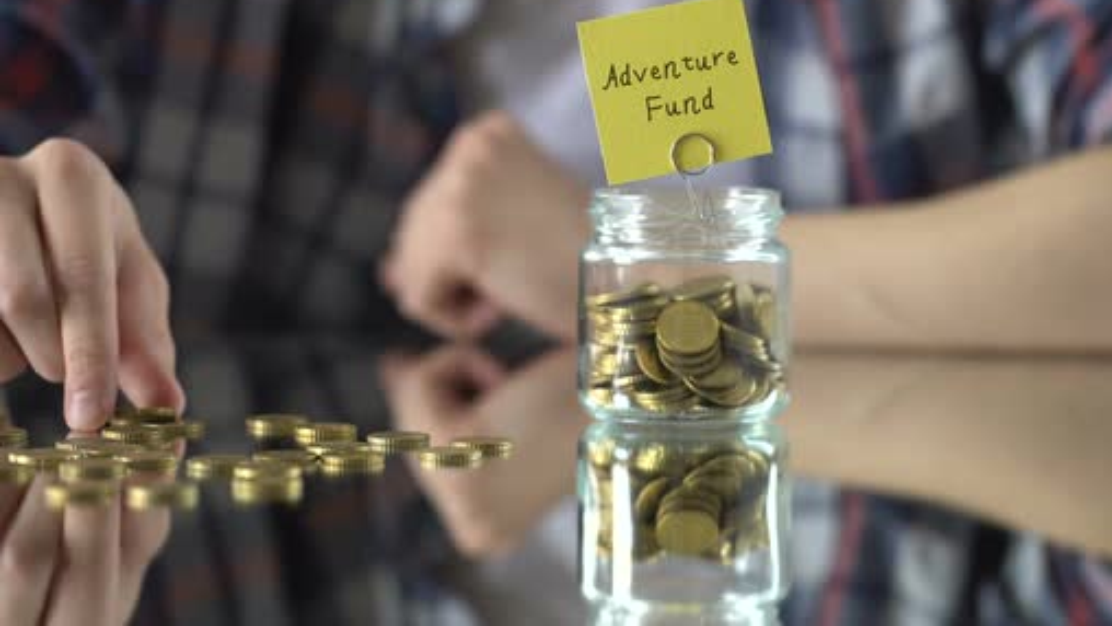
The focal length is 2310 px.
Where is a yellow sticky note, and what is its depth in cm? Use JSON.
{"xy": [673, 86], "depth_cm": 69.3}
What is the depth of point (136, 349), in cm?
73.5
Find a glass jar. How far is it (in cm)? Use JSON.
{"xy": [684, 305], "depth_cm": 70.0}
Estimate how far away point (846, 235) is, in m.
1.03
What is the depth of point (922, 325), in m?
1.01
